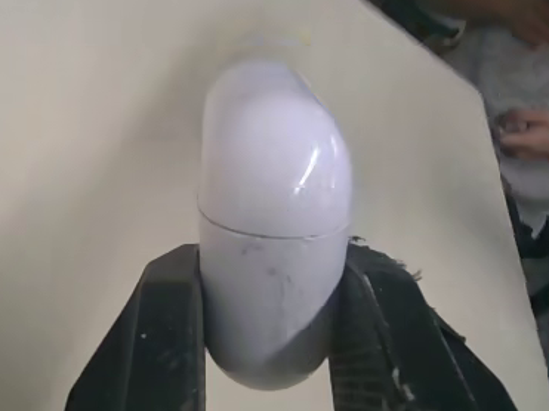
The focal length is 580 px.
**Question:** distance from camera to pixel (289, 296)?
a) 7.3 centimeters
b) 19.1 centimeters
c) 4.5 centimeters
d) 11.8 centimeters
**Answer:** a

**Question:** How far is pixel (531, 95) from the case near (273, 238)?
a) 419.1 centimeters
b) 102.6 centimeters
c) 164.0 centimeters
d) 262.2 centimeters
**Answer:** b

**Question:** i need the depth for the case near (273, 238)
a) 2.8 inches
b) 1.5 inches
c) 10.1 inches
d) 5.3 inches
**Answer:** a

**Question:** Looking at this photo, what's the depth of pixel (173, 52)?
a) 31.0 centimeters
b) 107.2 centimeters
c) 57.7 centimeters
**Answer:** a

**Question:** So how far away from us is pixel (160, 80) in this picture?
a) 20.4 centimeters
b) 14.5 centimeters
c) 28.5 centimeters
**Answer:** c

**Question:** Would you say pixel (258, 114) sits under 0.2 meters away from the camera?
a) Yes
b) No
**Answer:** a

